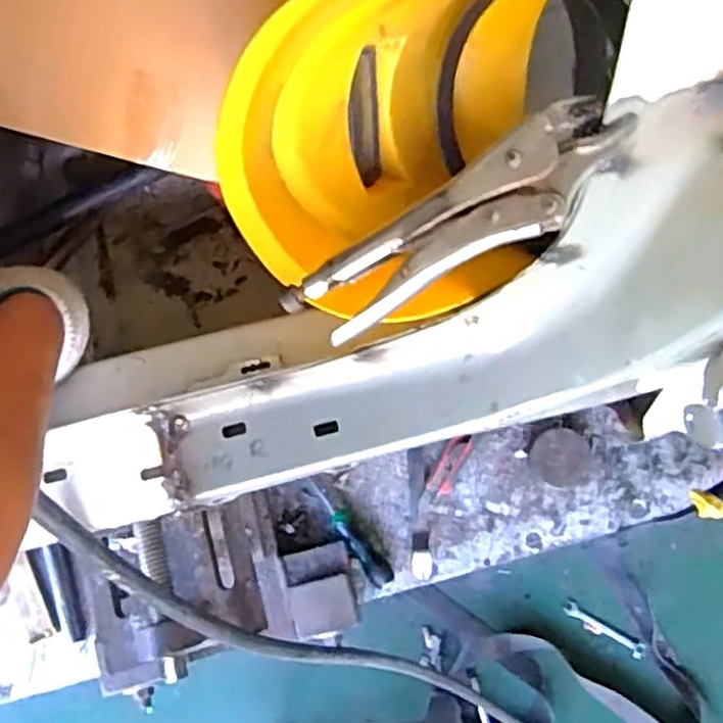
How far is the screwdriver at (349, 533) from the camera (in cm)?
102.8
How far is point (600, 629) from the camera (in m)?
1.478
